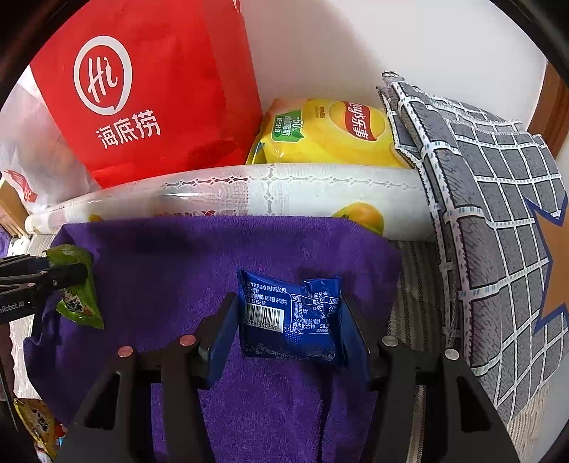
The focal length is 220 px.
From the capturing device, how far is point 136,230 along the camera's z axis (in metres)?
0.155

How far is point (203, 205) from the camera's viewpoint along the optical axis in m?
0.146

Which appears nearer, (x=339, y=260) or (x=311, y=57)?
(x=339, y=260)

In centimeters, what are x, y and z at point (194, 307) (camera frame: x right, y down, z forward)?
(-6.8, 4.7, 14.4)

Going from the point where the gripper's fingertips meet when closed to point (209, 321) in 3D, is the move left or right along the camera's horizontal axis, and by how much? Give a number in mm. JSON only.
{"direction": "left", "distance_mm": 34}

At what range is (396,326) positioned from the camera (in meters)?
0.136

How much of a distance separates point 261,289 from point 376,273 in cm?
6.9

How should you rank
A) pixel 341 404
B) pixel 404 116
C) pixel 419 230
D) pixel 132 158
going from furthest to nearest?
pixel 132 158 → pixel 419 230 → pixel 404 116 → pixel 341 404

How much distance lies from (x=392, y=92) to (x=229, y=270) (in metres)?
0.182

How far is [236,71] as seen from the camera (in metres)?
0.136

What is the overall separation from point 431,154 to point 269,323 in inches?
5.08

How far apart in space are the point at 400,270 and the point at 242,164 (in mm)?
157

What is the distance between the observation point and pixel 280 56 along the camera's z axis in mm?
180

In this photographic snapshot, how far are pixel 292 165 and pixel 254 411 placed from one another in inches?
6.55

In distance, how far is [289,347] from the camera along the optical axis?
0.098 meters

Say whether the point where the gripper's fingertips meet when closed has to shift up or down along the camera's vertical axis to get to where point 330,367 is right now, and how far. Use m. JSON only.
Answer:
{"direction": "down", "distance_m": 0.036}

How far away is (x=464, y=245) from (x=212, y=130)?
185 mm

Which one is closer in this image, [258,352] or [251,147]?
[258,352]

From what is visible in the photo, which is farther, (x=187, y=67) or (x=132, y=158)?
(x=132, y=158)

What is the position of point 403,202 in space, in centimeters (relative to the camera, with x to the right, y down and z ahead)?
(8.0, -2.8, 13.7)

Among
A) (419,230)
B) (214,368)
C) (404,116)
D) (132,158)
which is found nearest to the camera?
(214,368)

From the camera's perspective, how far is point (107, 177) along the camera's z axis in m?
0.193

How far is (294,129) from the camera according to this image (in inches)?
7.05

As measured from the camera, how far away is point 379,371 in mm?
60

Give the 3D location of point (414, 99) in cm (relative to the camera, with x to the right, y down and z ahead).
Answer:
(8.7, -9.9, 11.0)

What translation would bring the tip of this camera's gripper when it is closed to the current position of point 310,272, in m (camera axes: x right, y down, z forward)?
(0.012, -0.018, 0.007)

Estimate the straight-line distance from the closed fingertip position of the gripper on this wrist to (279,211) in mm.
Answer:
59
